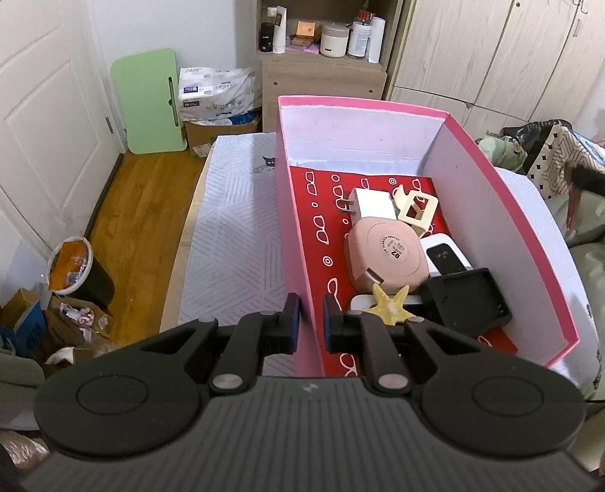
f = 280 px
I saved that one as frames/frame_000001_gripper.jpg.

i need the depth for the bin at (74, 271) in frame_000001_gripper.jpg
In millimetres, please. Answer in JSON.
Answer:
{"result_mm": 723}
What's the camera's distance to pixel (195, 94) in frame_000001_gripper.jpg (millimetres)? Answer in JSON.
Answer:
{"result_mm": 983}
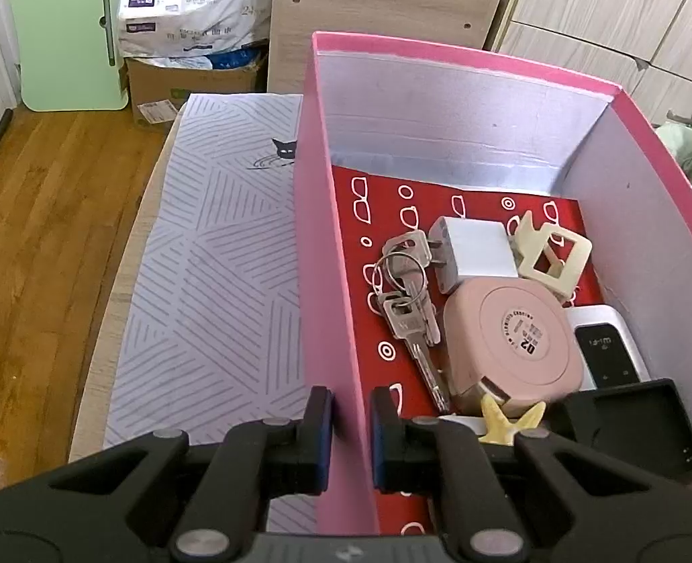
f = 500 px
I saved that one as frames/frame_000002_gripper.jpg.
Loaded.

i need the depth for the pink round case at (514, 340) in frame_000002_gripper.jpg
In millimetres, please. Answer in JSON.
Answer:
{"result_mm": 249}
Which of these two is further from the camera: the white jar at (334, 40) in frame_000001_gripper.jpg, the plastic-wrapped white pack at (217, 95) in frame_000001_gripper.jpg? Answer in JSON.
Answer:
{"result": "plastic-wrapped white pack"}
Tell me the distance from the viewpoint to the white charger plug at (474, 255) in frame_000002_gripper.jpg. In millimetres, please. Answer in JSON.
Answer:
{"result_mm": 285}
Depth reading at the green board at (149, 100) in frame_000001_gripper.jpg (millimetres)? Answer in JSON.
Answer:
{"result_mm": 1159}
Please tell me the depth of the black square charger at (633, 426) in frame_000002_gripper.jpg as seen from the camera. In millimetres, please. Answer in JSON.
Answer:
{"result_mm": 228}
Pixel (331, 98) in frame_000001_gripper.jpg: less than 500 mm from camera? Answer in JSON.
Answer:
{"result": true}
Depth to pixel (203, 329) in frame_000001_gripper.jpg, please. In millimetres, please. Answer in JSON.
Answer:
{"result_mm": 83}
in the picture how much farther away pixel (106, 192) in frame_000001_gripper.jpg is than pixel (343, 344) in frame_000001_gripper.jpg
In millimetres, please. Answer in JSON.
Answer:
{"result_mm": 1088}
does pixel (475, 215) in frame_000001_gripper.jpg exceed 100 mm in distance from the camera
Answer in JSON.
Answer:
{"result": true}
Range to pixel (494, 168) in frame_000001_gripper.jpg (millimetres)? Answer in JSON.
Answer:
{"result_mm": 239}
